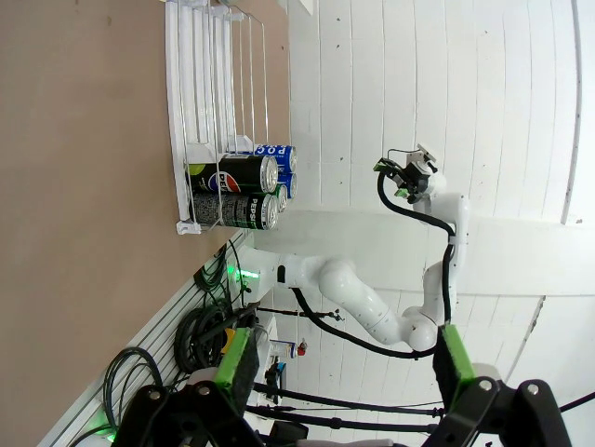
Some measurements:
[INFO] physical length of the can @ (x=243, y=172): 133 mm
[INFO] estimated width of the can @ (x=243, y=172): 55 mm
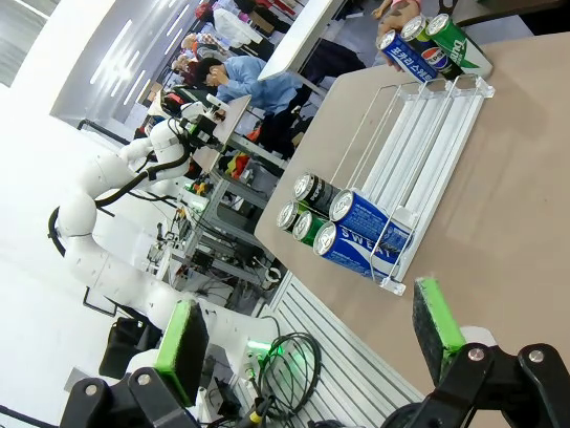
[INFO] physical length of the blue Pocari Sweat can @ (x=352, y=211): 130 mm
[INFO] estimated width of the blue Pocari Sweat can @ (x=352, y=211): 46 mm
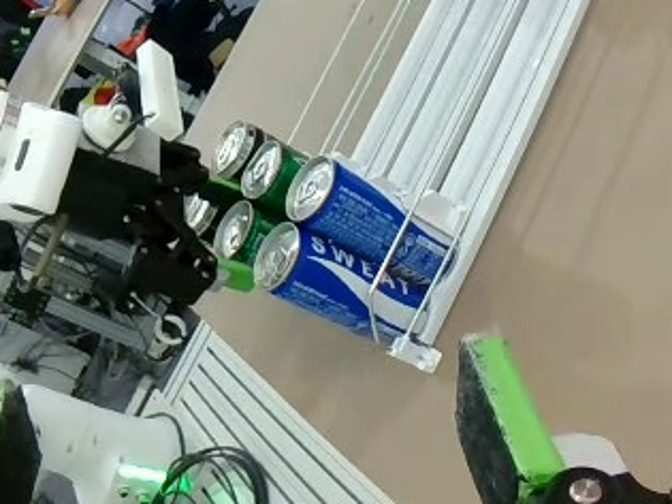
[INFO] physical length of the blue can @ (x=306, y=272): 126 mm
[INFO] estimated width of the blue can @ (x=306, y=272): 52 mm
